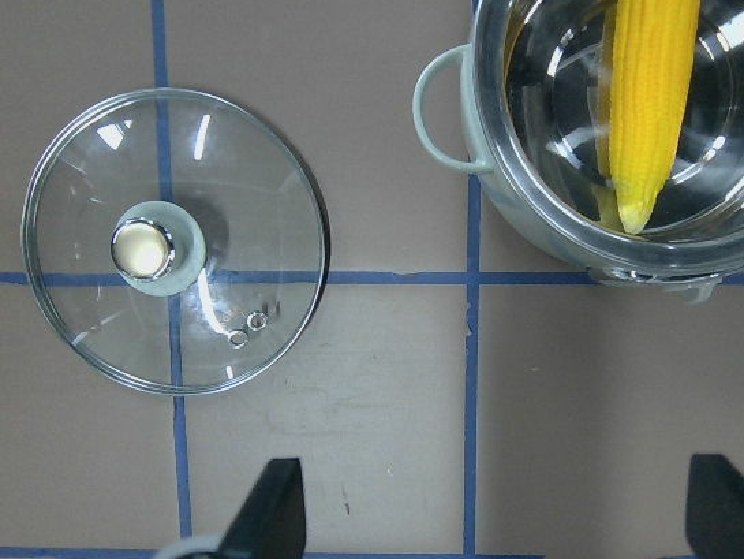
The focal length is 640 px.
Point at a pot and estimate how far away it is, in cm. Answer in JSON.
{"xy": [481, 125], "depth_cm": 33.9}
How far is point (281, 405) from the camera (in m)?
0.50
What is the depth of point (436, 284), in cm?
48.3
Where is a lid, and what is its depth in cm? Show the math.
Position in the image: (176, 241)
Endpoints: (52, 144), (295, 338)
Size in pixels = sqrt((295 - 52)^2 + (338 - 144)^2) = 311 px
Actual size: about 22.7 cm
Depth = focal length * actual size / size in pixels = 640 * 22.7 / 311 = 46.7 cm
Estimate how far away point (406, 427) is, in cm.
49.7
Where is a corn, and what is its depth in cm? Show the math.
Position in the image: (650, 103)
Endpoints: (611, 108), (684, 115)
Size in pixels = sqrt((684 - 611)^2 + (115 - 108)^2) = 73 px
Actual size: about 4.5 cm
Depth = focal length * actual size / size in pixels = 640 * 4.5 / 73 = 39.5 cm
